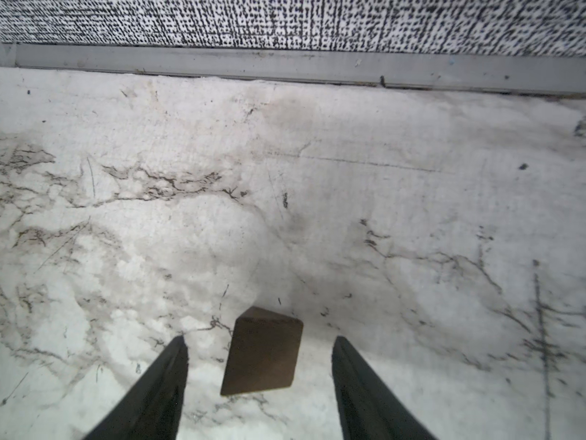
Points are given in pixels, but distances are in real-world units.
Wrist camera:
Input: Distance of the point at (489, 209) relative to the point at (38, 111)?
Output: roughly 28.7 centimeters
Input: Could you check if the point at (489, 209) is closer to the camera than 7.7 centimeters?
Output: no
Input: Work out how far the point at (147, 156) is from the camera's viewpoint.
Output: roughly 14.4 centimeters
Input: How far off is the point at (527, 190) from whoever took this picture?
Output: roughly 12.9 centimeters
Input: How far is the point at (242, 244) from me, looking through this camera?
Output: roughly 13.2 centimeters
Input: Please tell me the depth of the point at (318, 139) as seen from the camera.
Output: roughly 13.8 centimeters
